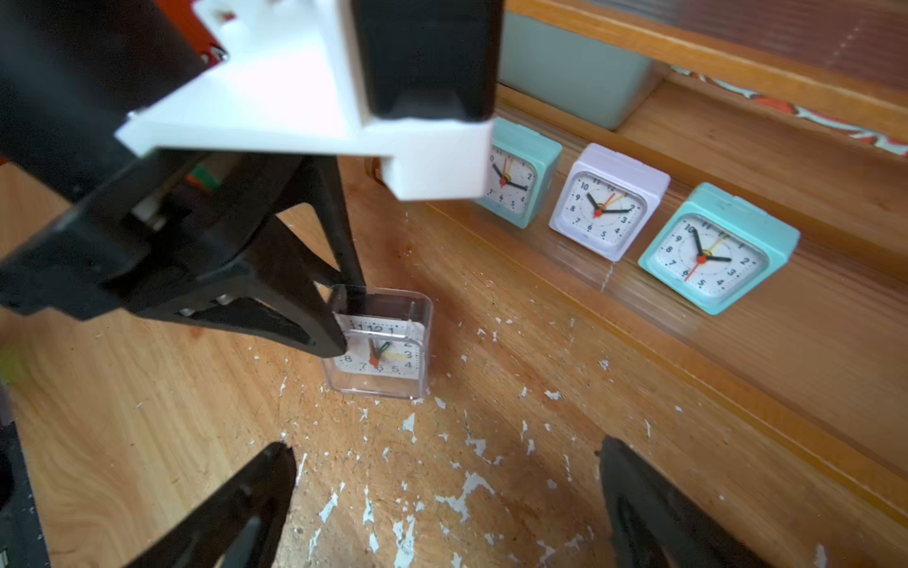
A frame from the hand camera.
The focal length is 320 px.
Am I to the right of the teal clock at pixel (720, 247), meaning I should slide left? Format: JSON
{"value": false}
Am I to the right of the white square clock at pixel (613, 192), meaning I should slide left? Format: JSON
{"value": false}
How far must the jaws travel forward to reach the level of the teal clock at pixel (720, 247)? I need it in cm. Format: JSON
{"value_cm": 13.0}
